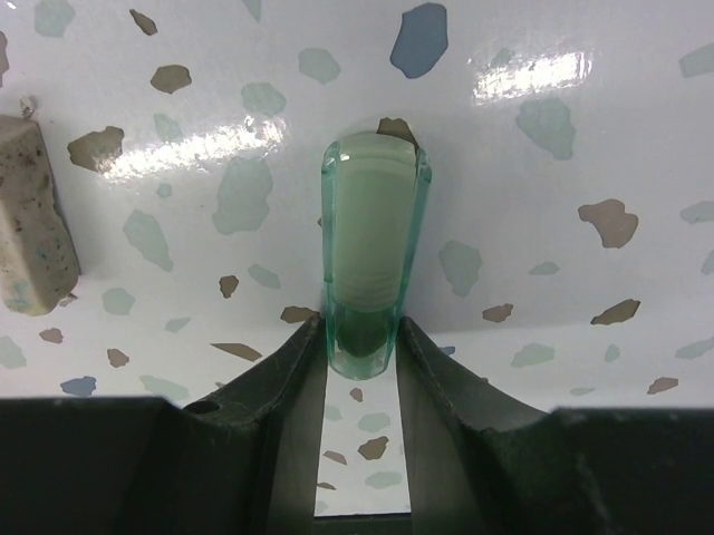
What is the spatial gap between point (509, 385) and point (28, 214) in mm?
165

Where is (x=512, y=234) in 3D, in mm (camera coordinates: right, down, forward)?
(43, -12, 127)

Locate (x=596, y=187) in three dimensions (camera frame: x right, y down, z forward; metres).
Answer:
(0.062, -0.023, 0.117)

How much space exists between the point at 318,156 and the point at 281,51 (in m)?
0.03

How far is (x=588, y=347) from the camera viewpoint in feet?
0.50

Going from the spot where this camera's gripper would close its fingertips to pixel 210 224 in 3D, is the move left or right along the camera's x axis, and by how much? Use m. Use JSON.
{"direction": "left", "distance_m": 0.045}

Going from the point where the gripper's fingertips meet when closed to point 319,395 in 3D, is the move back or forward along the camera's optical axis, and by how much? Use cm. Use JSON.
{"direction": "back", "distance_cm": 2.6}

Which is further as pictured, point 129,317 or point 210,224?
point 129,317

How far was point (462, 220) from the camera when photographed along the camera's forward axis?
0.13m

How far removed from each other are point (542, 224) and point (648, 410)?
9.9cm

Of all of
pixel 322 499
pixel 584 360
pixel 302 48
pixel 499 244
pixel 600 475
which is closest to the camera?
pixel 600 475

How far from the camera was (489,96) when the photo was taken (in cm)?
10.5

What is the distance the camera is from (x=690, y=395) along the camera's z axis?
6.49 inches

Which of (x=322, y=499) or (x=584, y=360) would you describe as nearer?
(x=584, y=360)

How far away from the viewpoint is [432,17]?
9.5cm

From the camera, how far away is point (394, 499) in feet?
0.74

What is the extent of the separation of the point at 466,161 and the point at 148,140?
8.5 centimetres

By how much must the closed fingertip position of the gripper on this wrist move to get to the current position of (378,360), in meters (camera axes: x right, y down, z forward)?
(0.006, 0.011, -0.001)

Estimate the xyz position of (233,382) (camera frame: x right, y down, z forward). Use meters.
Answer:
(-0.027, 0.022, 0.091)

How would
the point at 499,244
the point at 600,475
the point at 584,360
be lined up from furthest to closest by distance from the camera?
the point at 584,360, the point at 499,244, the point at 600,475

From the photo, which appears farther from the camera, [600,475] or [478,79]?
[478,79]

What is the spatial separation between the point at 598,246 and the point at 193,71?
0.392 feet

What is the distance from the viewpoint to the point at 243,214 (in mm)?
128

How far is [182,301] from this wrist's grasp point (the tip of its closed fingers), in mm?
62

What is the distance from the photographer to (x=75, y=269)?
141 millimetres

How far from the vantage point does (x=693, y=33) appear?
9.4 cm

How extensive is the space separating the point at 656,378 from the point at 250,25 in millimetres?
175
